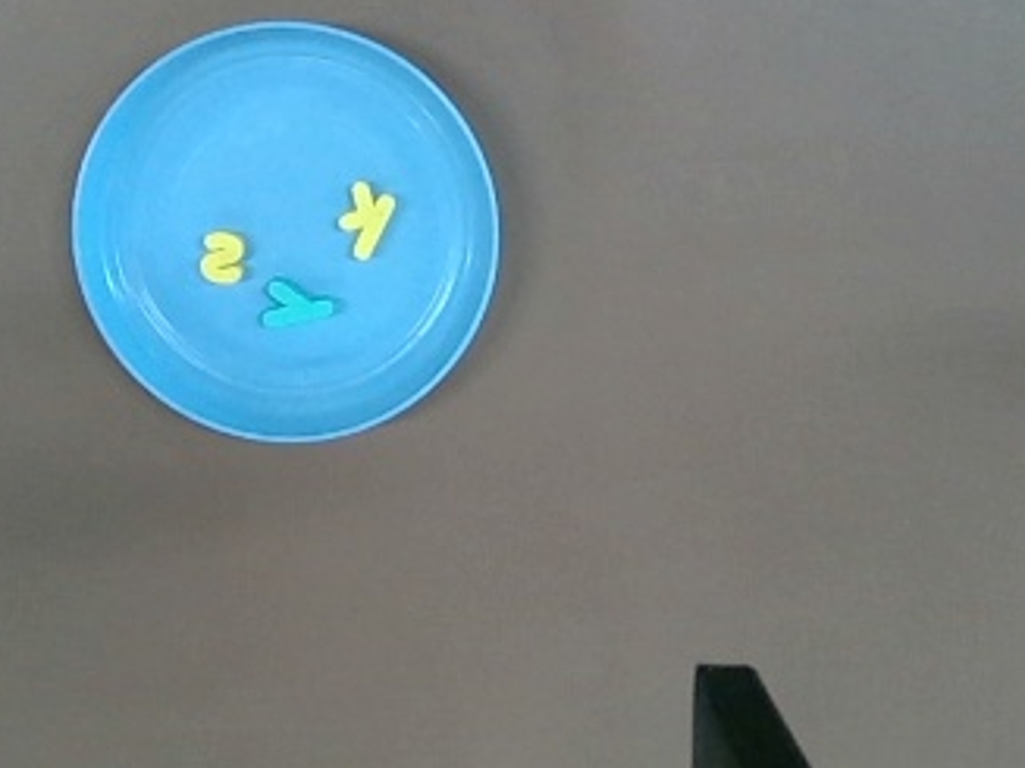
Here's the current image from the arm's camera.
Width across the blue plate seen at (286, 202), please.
Just about 196 millimeters.
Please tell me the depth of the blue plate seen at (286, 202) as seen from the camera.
I'd say 578 millimeters.
